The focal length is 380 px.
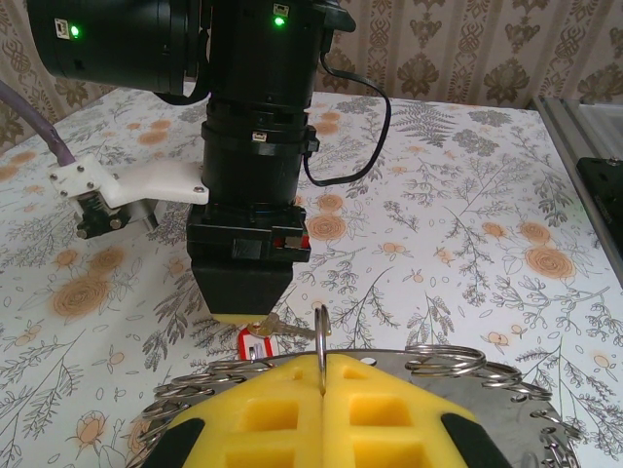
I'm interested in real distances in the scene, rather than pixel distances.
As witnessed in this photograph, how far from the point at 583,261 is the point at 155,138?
1.705 ft

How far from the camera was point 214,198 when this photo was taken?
0.682 feet

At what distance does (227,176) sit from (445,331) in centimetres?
19.3

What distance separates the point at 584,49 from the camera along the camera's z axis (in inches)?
21.96

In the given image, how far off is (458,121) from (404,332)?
0.39 meters

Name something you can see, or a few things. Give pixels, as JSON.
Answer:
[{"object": "keyring", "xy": [320, 336]}]

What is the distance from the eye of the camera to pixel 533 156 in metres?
0.47

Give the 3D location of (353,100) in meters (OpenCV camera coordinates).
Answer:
(0.063, -0.216, 0.612)

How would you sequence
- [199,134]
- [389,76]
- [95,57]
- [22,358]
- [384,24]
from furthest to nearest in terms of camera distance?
[389,76] → [384,24] → [199,134] → [22,358] → [95,57]

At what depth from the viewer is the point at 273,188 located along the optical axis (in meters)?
0.21

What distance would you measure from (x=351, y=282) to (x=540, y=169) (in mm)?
297

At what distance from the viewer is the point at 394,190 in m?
0.42

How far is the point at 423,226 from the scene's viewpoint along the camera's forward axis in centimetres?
37.1

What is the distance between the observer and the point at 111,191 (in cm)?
19.4

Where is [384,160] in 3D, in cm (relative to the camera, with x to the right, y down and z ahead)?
(8.7, -9.2, 46.9)

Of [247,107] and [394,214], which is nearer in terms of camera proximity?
[247,107]

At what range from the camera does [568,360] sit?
10.25 inches

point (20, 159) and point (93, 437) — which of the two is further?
point (20, 159)
